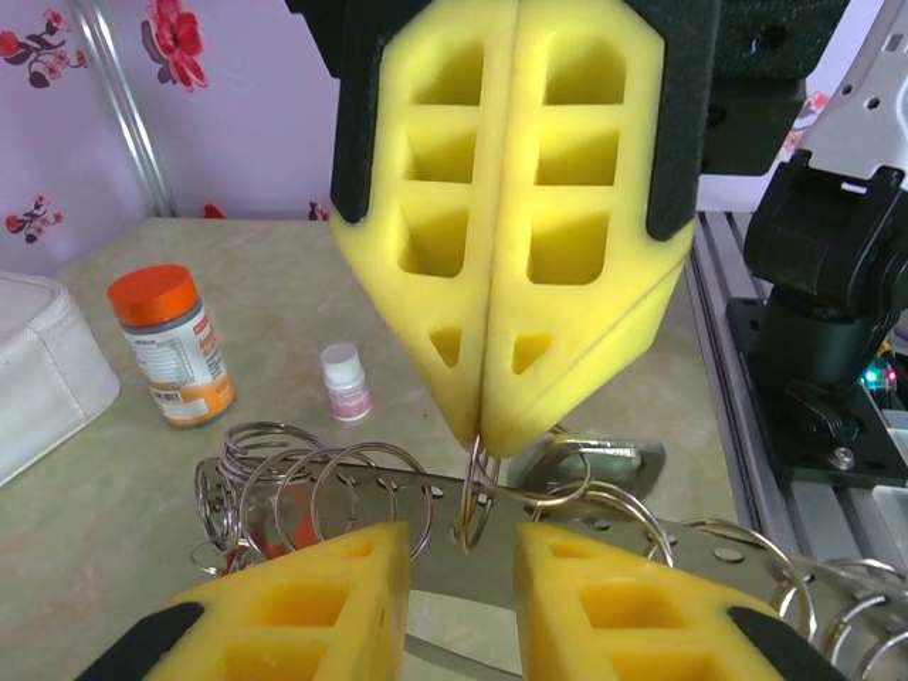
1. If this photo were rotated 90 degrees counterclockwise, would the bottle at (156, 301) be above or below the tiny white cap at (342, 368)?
below
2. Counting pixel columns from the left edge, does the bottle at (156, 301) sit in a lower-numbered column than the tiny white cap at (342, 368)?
yes
